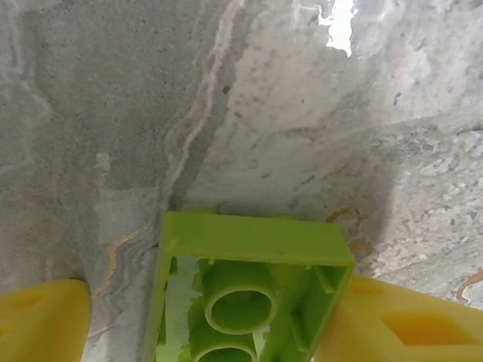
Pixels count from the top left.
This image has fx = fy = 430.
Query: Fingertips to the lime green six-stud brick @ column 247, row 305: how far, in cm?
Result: 1.7cm
